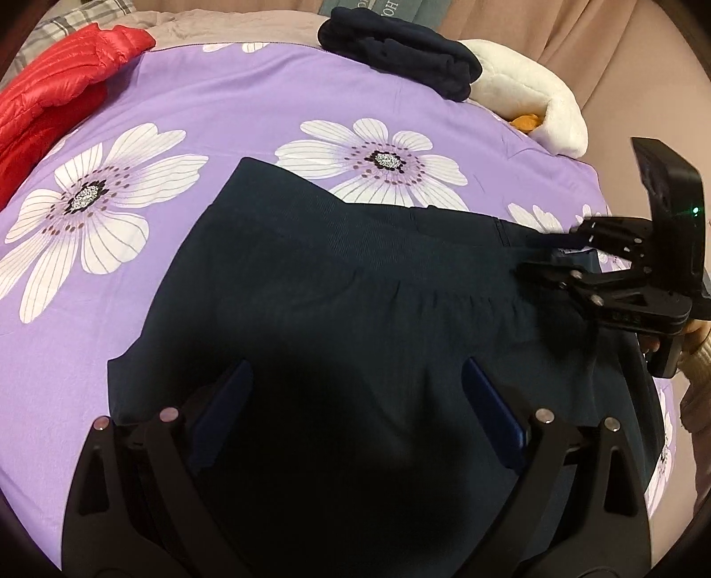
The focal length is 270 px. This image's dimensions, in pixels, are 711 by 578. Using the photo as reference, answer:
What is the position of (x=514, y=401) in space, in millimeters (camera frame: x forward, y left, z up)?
(72, -52, -38)

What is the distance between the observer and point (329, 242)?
0.16 meters

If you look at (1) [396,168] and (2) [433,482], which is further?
(1) [396,168]

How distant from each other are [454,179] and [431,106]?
0.638 feet

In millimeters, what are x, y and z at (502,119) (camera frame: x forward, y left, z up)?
(534, -378, 421)

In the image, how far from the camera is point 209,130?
25.1cm

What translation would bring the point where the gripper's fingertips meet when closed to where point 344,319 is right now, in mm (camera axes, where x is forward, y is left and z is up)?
(7, 5, 17)

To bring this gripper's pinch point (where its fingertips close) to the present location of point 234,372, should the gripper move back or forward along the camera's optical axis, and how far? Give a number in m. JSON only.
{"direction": "back", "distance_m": 0.038}

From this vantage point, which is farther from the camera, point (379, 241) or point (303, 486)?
point (379, 241)

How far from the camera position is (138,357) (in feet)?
0.34

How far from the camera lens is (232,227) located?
0.14 metres

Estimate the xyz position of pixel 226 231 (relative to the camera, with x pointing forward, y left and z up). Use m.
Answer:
(0.142, 0.073, 0.030)

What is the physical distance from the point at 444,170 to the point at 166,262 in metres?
0.34

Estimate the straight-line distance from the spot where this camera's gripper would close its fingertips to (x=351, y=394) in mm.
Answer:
20

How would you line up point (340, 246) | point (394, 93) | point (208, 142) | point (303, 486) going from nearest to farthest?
point (303, 486), point (340, 246), point (208, 142), point (394, 93)

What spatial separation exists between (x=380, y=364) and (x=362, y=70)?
0.47 meters

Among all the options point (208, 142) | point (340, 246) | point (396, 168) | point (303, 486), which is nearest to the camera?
point (303, 486)

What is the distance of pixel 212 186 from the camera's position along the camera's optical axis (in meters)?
0.21

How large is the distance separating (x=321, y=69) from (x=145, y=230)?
1.247 feet

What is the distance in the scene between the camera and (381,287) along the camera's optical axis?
15.4cm

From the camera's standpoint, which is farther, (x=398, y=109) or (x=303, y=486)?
(x=398, y=109)

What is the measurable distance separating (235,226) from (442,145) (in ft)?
1.24

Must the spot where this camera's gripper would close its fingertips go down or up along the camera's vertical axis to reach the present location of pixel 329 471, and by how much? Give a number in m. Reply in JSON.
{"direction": "down", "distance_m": 0.046}

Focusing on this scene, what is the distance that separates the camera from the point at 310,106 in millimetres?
339

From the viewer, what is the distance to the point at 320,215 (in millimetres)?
165

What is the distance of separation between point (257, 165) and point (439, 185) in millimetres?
225

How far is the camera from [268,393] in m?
0.11
